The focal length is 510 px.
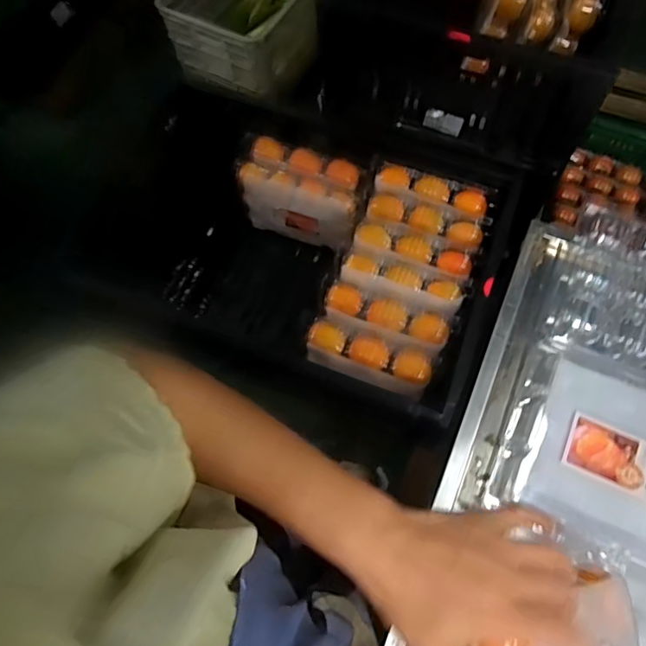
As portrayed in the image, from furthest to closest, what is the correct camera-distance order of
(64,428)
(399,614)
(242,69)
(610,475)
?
(242,69), (610,475), (399,614), (64,428)

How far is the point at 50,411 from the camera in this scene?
0.241 meters

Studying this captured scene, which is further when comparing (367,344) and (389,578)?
(367,344)

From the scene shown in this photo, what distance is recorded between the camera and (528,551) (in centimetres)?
32.9

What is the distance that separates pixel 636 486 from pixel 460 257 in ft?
1.207

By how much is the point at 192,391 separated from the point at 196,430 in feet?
0.096

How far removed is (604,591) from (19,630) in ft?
1.387

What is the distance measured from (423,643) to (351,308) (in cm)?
46.2

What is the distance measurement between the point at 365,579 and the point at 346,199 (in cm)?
61.5

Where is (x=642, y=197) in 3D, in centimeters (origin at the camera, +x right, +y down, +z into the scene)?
(73.0, -28.7, 109.5)

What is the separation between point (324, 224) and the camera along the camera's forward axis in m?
0.895

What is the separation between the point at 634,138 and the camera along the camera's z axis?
1117 mm

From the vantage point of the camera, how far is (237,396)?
0.374 meters

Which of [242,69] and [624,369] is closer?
[624,369]

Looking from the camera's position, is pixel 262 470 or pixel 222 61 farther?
pixel 222 61

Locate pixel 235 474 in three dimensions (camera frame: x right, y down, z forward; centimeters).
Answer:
(-5.5, 9.5, 33.9)

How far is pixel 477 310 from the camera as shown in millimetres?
686

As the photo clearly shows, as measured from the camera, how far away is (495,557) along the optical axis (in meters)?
0.323

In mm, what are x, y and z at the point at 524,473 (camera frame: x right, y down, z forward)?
(221, 162, 560)

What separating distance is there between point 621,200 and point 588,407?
71.5 cm

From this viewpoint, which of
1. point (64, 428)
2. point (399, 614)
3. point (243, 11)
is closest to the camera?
point (64, 428)

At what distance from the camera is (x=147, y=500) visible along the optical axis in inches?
10.80

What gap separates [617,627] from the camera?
0.412m
